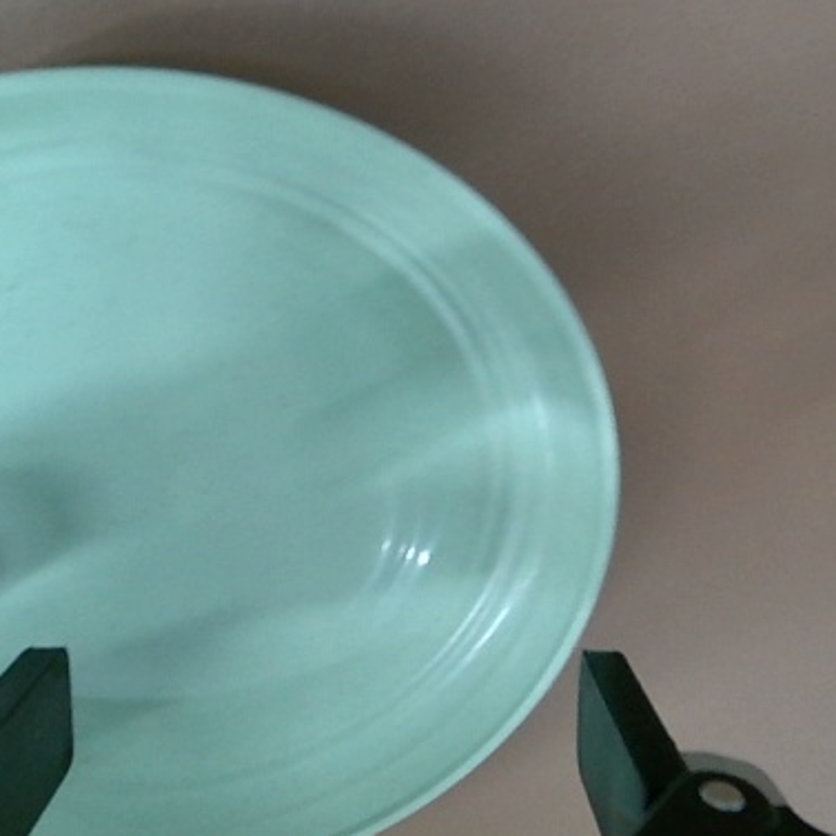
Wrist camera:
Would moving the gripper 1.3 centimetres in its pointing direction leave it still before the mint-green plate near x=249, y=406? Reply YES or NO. YES
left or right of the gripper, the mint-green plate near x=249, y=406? left
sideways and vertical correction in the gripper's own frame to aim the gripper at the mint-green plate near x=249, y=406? 1.8 centimetres to the left / 4.7 centimetres up
